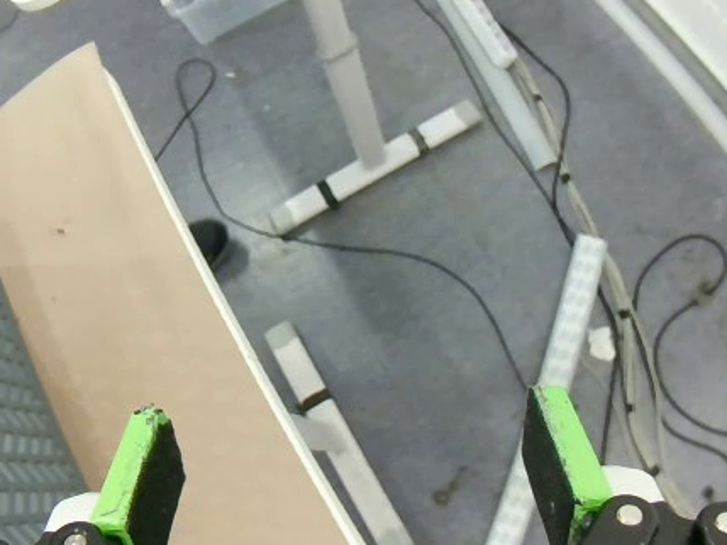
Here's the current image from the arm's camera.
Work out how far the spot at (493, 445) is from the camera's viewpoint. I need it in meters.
1.133 m.
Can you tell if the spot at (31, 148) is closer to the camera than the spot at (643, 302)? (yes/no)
Yes.
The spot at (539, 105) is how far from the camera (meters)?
1.309 m.
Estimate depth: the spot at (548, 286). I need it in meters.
1.199 m.
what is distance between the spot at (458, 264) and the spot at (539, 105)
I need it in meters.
0.414 m.
